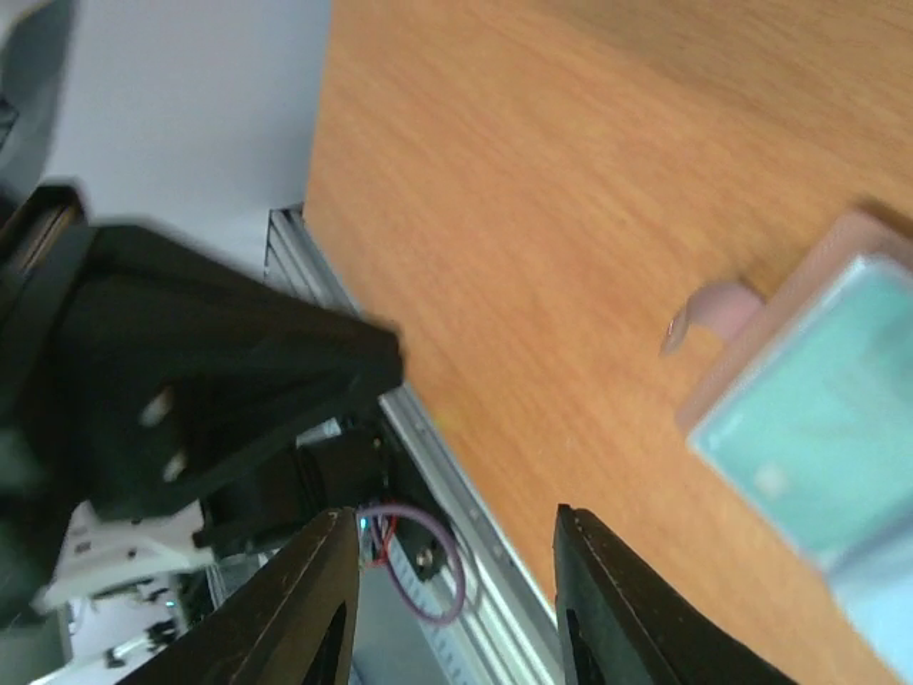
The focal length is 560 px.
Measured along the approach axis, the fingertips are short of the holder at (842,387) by 0.08 meters.
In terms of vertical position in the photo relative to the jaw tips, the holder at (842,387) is further up.
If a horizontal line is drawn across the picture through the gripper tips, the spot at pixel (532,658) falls below it.
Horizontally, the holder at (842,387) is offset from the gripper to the right.
